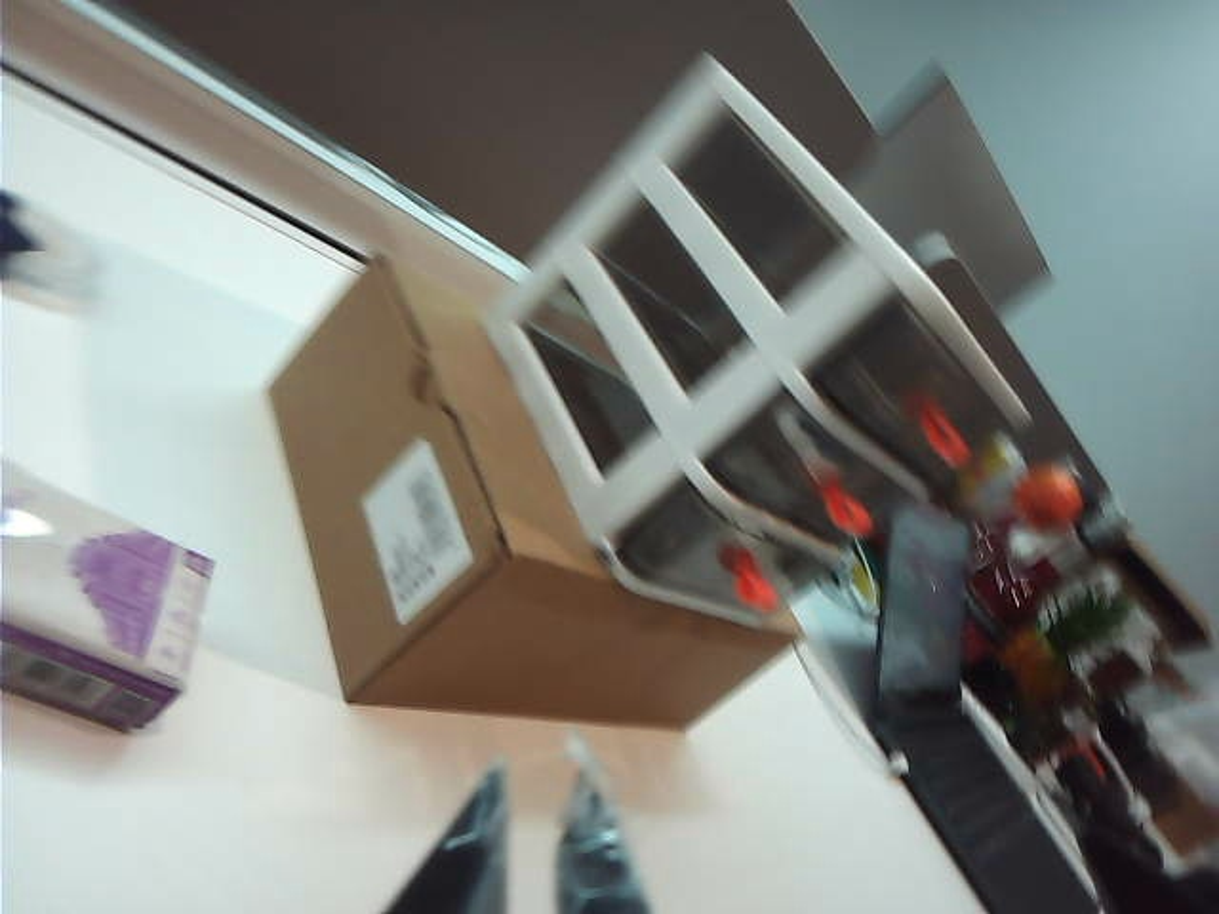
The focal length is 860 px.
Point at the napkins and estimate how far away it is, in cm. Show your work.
Location: (96, 617)
Endpoints: (46, 705), (113, 515)
Span in the image = √((113 - 46)² + (705 - 515)²) = 201 px
True span ≈ 5.4 cm
Distance from the camera = focal length × true span / span in the image = 860 × 5.4 / 201 = 23.1 cm
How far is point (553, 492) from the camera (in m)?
0.349
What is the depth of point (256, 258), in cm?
49.0
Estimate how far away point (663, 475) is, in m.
0.332
